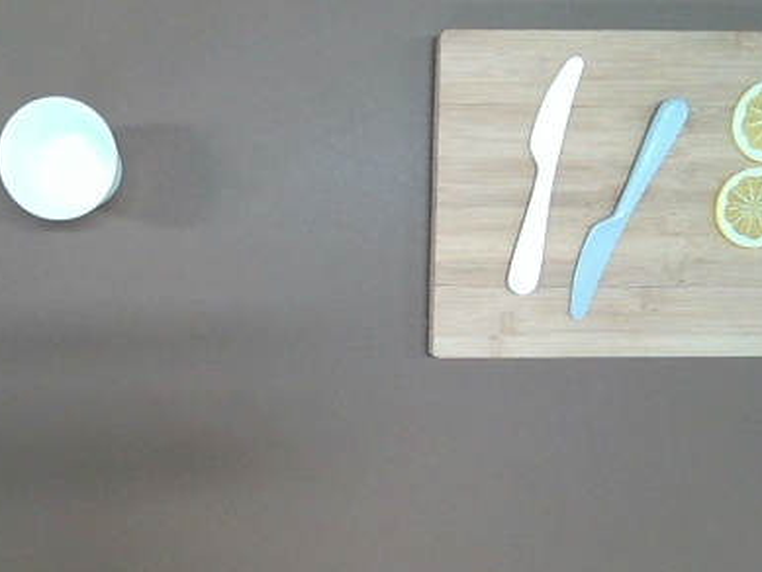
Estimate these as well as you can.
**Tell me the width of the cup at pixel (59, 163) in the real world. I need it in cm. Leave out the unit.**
7.7

